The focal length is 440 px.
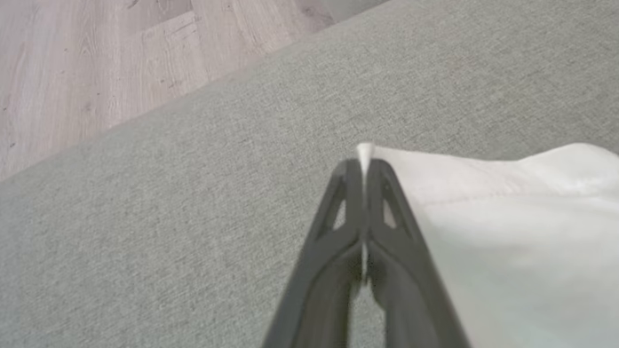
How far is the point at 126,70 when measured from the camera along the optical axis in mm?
970

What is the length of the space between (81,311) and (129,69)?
0.863 meters

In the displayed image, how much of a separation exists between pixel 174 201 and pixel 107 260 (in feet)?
0.133

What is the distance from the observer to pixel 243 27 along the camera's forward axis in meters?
0.940

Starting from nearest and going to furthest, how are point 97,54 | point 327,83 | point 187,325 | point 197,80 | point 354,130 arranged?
point 187,325
point 354,130
point 327,83
point 197,80
point 97,54

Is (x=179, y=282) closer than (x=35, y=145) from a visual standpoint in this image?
Yes

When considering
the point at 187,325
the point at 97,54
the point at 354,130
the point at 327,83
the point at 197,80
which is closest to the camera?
the point at 187,325

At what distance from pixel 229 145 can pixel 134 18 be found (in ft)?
3.290

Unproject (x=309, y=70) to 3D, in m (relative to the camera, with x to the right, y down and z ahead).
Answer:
(0.000, -0.063, 0.260)

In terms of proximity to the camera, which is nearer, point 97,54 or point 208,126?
point 208,126

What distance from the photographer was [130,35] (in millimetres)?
1050

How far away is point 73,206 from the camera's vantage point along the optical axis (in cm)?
25.6

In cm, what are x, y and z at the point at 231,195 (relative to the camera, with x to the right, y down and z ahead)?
(-3.7, 1.0, 21.7)

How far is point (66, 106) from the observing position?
96.2 centimetres

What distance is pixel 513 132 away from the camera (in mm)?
180

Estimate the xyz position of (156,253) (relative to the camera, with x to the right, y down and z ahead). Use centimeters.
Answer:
(-7.0, 3.6, 21.2)

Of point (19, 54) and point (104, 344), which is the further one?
point (19, 54)

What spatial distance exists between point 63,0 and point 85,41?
27.4 cm

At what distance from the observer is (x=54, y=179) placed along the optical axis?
0.927ft

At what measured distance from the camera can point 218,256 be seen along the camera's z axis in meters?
0.199

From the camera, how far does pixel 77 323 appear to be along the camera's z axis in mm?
206

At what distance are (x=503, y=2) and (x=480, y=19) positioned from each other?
2.0cm
